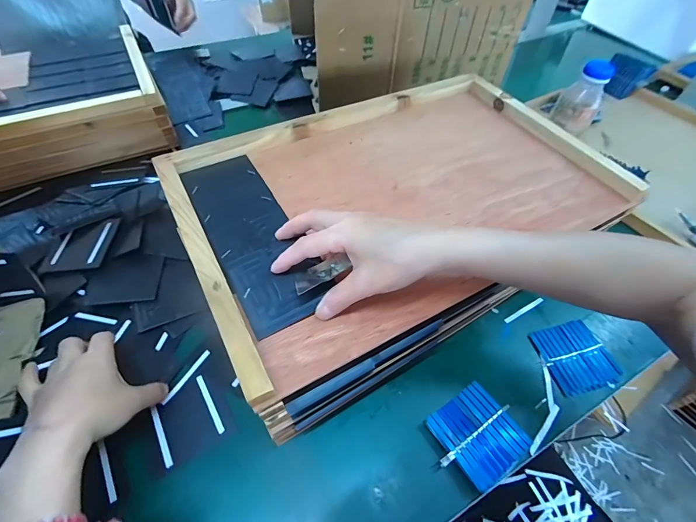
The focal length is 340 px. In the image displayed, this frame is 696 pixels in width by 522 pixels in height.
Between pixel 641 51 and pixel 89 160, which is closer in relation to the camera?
pixel 89 160

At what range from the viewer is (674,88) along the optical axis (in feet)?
2.579

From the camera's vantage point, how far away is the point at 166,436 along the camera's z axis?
32.8 centimetres

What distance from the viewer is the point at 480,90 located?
521 mm

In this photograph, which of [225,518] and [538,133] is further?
[538,133]

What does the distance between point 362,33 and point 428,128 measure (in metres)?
0.229

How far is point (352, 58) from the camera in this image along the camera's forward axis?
58.8cm

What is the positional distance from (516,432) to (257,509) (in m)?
0.245

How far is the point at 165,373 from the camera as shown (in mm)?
365

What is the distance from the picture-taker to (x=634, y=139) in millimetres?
834

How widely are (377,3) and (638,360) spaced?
605 mm

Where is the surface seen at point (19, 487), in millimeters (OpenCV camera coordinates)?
(-203, 140, 212)

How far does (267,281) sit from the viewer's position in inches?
11.75

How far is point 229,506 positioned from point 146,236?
33.5 cm

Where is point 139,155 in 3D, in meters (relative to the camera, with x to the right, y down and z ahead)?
(-0.362, -0.182, 0.595)

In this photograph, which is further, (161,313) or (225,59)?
(225,59)

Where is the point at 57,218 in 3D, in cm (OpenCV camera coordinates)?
(-40.2, -5.9, 47.5)

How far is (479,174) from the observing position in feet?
1.350

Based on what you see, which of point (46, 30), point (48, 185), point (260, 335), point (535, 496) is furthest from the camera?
point (46, 30)

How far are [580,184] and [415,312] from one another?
0.280m

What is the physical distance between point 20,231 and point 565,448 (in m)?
1.335

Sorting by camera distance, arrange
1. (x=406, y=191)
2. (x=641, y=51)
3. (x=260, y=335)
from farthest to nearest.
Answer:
(x=641, y=51) > (x=406, y=191) > (x=260, y=335)

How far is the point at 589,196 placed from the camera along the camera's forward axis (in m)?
0.397
